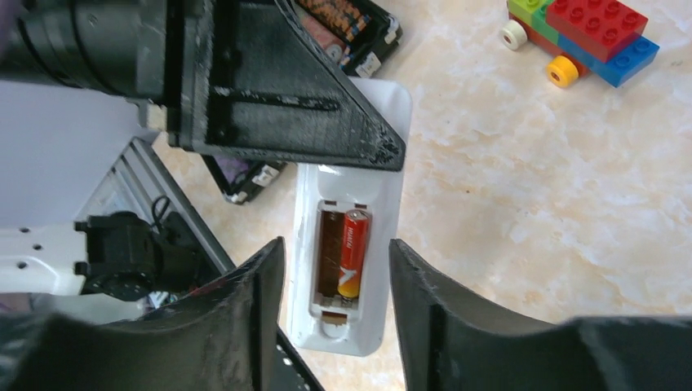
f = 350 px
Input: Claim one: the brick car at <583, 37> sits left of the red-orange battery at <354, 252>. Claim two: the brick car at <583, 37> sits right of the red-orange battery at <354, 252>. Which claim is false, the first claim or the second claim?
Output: The first claim.
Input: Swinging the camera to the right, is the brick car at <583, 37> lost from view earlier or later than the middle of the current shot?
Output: Later.
